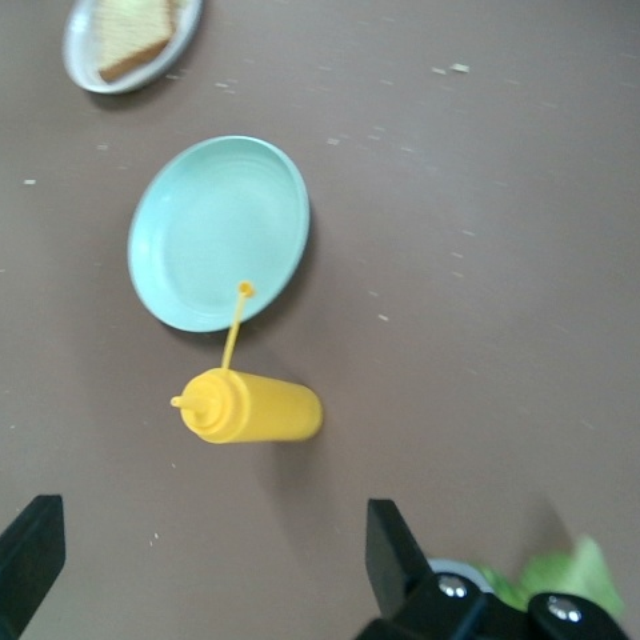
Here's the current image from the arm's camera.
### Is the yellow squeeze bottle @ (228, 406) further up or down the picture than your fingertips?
The yellow squeeze bottle @ (228, 406) is further up in the picture.

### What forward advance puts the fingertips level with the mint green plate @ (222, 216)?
The mint green plate @ (222, 216): 37.8 cm.

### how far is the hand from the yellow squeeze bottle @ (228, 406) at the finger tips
Close to 14.8 cm.

